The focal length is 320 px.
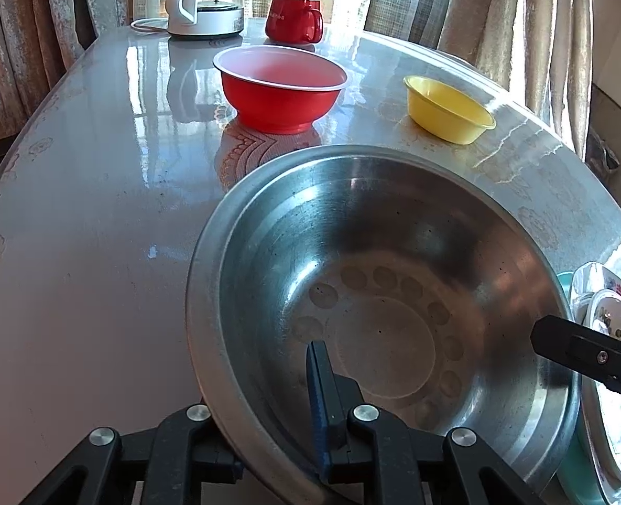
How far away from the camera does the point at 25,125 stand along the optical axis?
0.215 meters

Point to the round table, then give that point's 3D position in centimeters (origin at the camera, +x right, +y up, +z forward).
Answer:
(75, 267), at (-12.7, -0.7, 14.1)

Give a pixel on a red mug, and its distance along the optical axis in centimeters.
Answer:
(292,20), 40.8 centimeters

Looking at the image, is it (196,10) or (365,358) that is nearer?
(365,358)

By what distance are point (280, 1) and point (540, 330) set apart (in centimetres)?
53.1

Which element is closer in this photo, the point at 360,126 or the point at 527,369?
the point at 527,369

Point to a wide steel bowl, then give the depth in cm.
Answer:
[389, 267], 17.4 cm

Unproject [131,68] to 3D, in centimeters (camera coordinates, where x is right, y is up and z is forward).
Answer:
(-22.0, 23.8, 31.3)

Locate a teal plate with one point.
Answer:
(578, 476)

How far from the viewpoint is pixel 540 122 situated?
566 mm

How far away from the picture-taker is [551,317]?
11.4cm

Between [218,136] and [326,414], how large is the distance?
222 millimetres

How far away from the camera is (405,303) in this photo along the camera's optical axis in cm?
16.3

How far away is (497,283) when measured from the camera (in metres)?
0.157

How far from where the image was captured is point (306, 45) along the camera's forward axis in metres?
0.459

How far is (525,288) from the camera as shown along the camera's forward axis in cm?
14.4

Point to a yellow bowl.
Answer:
(449, 109)

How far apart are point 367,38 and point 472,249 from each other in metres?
0.664

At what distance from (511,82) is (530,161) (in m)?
0.710

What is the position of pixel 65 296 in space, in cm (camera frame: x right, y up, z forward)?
(-12.6, -2.2, 12.9)

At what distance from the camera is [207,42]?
0.403 meters

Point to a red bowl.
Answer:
(282, 94)

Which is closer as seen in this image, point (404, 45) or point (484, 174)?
point (484, 174)
